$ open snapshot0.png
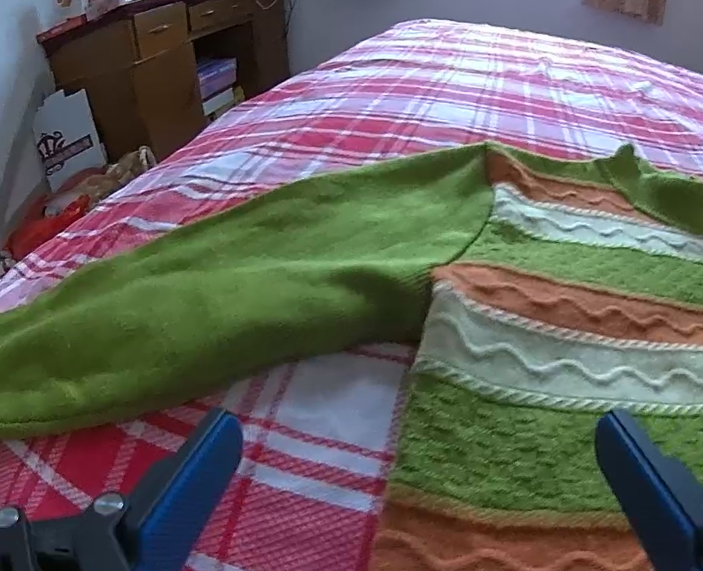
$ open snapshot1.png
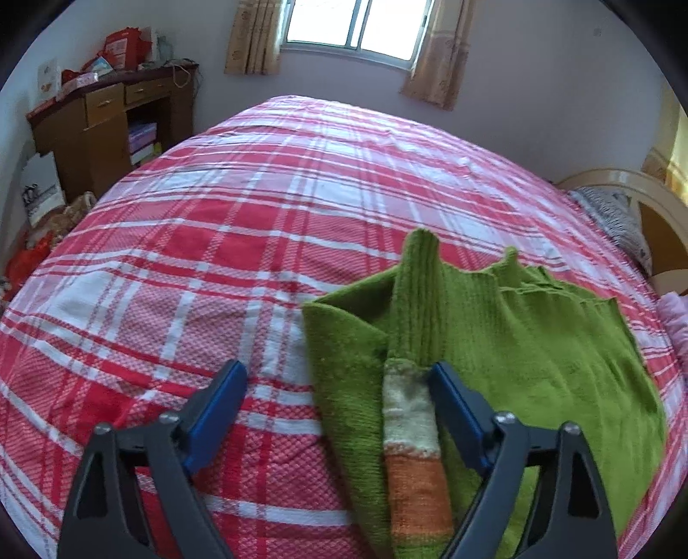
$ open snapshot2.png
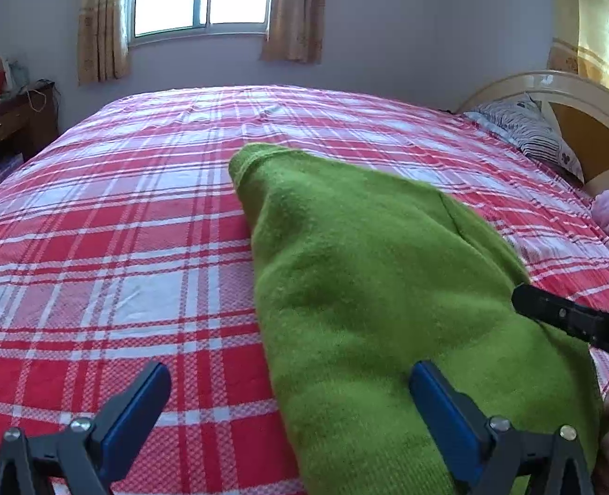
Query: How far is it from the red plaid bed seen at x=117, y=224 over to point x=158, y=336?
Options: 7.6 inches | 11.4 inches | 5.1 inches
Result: 5.1 inches
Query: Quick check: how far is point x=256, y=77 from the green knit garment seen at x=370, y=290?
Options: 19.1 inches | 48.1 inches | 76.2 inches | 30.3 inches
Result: 76.2 inches
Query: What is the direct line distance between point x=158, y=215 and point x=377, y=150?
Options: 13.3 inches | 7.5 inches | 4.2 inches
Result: 13.3 inches
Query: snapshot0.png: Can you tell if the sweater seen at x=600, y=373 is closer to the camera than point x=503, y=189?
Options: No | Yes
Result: Yes
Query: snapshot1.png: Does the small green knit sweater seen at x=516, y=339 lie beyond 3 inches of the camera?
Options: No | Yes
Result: Yes
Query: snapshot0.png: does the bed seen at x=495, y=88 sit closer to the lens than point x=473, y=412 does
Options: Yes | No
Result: No
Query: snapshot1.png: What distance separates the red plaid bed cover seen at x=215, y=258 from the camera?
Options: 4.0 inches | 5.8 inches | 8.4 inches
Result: 5.8 inches
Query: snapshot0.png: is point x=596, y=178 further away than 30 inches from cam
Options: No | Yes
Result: No
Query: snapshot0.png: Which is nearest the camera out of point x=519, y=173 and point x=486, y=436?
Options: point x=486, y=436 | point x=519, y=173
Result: point x=486, y=436
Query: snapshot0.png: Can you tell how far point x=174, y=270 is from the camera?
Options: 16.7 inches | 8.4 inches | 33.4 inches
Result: 8.4 inches
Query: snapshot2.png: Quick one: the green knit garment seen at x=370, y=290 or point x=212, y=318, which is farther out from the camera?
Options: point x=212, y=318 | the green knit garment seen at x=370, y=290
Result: point x=212, y=318
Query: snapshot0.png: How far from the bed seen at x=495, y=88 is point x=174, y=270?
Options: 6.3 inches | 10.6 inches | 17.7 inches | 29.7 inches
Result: 17.7 inches
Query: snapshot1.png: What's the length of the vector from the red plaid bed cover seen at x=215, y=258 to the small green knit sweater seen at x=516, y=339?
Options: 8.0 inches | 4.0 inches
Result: 8.0 inches
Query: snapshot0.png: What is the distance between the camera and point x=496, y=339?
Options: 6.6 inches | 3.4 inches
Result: 6.6 inches
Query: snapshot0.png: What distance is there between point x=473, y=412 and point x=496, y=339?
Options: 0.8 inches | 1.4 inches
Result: 1.4 inches
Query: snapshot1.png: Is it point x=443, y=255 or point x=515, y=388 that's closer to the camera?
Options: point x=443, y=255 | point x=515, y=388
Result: point x=515, y=388
